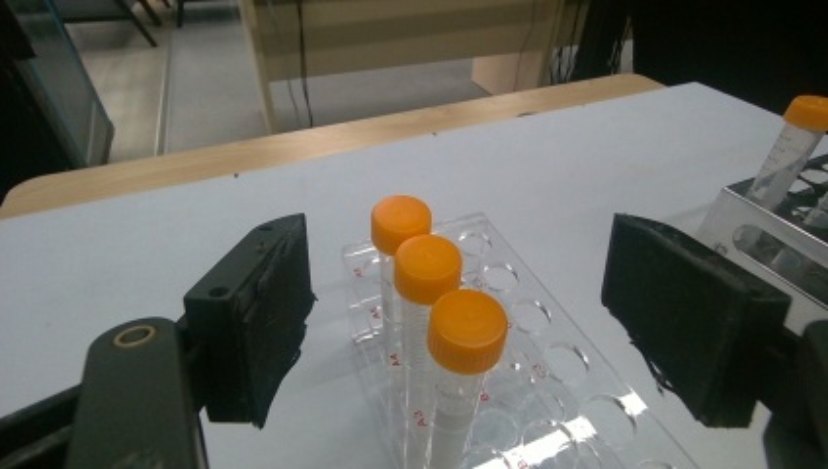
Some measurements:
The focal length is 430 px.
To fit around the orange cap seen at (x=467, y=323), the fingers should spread 2 cm.
